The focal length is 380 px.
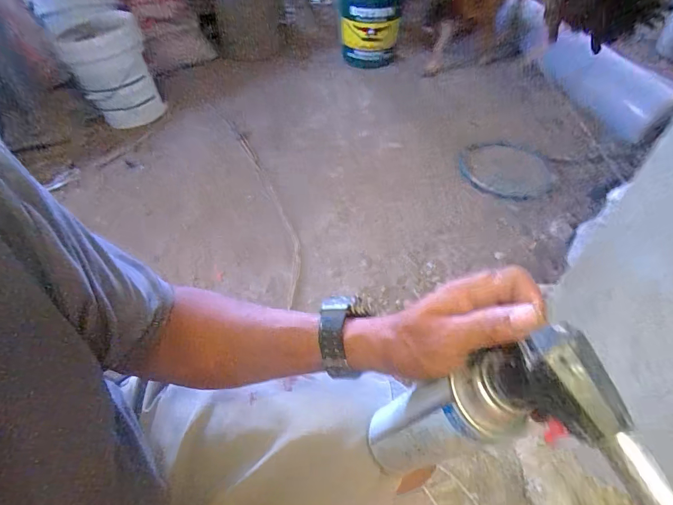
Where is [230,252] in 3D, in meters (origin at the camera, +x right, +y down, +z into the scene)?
(-0.294, -0.001, 1.063)

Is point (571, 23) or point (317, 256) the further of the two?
point (571, 23)

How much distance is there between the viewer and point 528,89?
1534mm

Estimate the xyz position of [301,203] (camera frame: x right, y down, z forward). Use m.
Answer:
(-0.105, -0.148, 1.163)

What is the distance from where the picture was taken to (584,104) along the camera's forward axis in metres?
1.462

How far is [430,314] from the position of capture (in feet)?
0.912

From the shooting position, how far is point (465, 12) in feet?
4.997

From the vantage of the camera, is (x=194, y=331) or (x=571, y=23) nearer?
(x=194, y=331)

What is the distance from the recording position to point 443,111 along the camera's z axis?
158.3 centimetres

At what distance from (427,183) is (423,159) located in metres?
0.145

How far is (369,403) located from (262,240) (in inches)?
28.34

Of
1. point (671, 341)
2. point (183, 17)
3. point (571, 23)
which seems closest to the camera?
point (671, 341)

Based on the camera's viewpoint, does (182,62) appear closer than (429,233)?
No

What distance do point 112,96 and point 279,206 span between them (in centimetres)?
90.6

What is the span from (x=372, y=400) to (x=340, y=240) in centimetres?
66.6

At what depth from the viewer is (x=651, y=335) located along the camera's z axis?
403 millimetres

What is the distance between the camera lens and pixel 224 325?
35.2 centimetres

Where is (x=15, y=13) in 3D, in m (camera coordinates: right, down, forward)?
(-1.363, -1.013, 1.627)

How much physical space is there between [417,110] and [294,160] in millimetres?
640

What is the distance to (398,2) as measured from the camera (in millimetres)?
1528

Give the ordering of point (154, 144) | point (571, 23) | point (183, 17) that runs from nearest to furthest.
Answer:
point (571, 23) < point (154, 144) < point (183, 17)

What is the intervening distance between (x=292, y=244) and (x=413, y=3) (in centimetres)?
112.7

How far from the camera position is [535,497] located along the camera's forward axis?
1.847ft
